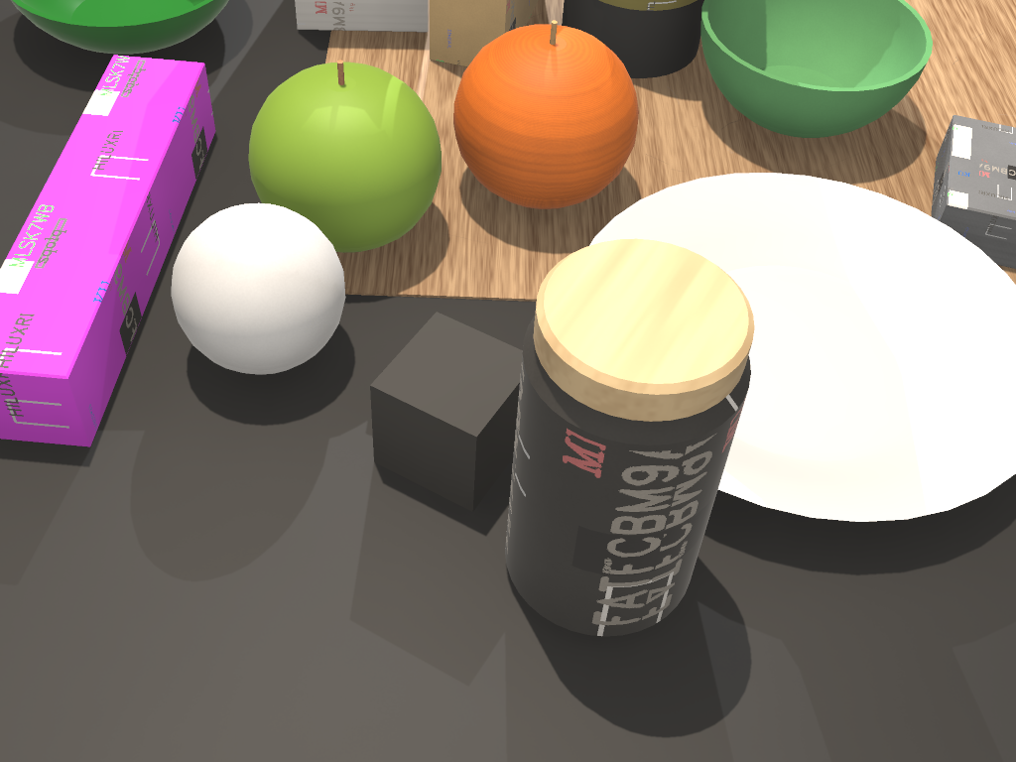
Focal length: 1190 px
| the jar seen at column 623, row 431 distance to camera | 0.327 m |
| dist the jar seen at column 623, row 431 to the plate seen at column 852, row 344 | 0.211 m |
| the plate seen at column 852, row 344 observed depth | 0.503 m |
